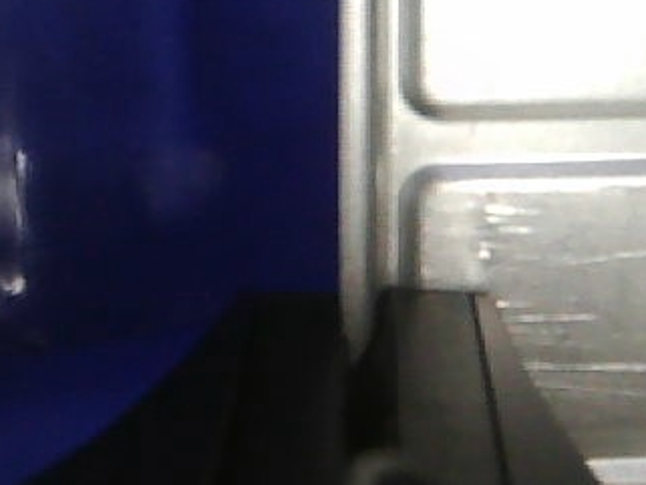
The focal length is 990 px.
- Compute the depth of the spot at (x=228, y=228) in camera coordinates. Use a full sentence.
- The spot at (x=228, y=228) has a depth from the camera of 33.0 cm.
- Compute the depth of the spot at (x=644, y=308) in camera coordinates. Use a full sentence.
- The spot at (x=644, y=308) has a depth from the camera of 12.7 cm.
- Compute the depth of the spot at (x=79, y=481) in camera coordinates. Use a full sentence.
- The spot at (x=79, y=481) has a depth from the camera of 7.6 cm.
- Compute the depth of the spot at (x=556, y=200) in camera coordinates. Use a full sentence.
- The spot at (x=556, y=200) has a depth from the camera of 11.9 cm.
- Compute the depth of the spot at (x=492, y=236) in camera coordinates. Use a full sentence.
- The spot at (x=492, y=236) has a depth from the camera of 11.9 cm.
